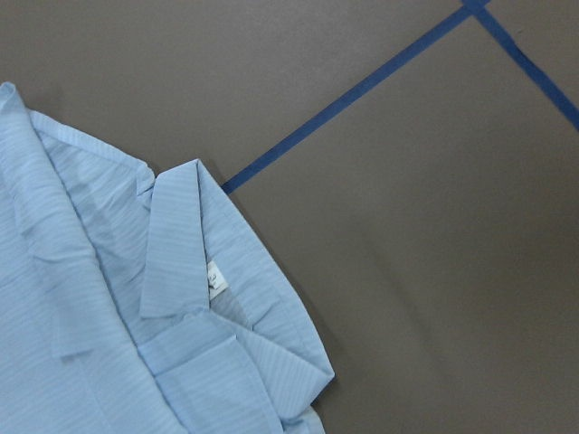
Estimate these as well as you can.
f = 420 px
What distance is point (159, 180) from the camera at? Reply in plain English. 34.8 cm.
camera to point (141, 376) longer than camera to point (28, 49)? Nope.
How far off is point (340, 114) from whoever took this picture? Reply in plain English. 32.7 cm, roughly.
depth of point (519, 338)
Reply in plain English. 28.6 cm from the camera.
Depth reading at point (204, 68)? Reply in plain English. That's 35.3 cm.
what is distance of point (235, 344) to the camera
Reply in plain English. Roughly 32.0 cm.
